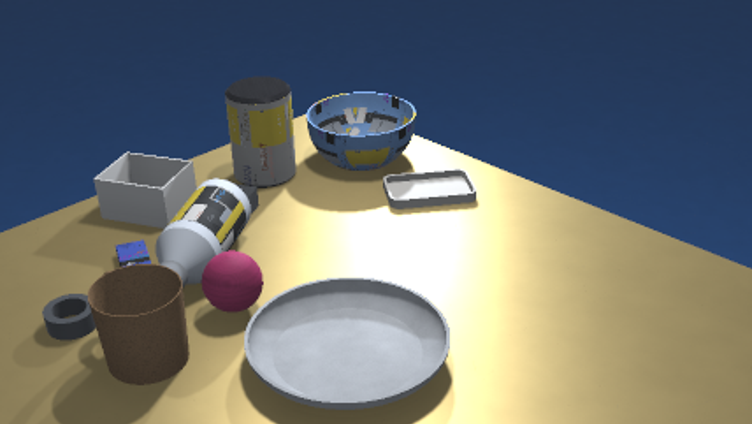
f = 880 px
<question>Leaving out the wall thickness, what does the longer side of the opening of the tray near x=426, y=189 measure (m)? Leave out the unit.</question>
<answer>0.092</answer>
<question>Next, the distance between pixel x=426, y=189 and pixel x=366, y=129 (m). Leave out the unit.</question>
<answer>0.159</answer>
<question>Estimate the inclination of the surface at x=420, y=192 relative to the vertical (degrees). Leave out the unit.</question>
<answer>83</answer>
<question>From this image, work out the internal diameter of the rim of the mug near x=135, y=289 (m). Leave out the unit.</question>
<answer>0.075</answer>
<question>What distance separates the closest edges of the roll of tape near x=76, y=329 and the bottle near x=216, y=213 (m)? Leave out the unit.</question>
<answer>0.056</answer>
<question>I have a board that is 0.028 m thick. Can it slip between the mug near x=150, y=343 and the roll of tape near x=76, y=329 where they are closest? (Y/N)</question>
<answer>N</answer>
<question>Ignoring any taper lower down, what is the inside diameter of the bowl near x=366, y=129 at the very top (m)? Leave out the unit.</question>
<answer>0.126</answer>
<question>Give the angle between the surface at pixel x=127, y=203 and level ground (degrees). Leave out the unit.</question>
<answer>90</answer>
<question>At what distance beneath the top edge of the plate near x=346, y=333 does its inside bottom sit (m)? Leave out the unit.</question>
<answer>0.019</answer>
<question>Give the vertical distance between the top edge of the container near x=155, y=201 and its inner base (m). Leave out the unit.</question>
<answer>0.047</answer>
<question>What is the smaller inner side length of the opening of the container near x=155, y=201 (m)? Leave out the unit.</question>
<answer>0.064</answer>
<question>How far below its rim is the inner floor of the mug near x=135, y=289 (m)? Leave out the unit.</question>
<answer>0.072</answer>
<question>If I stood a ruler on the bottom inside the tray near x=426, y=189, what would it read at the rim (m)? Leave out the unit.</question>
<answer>0.008</answer>
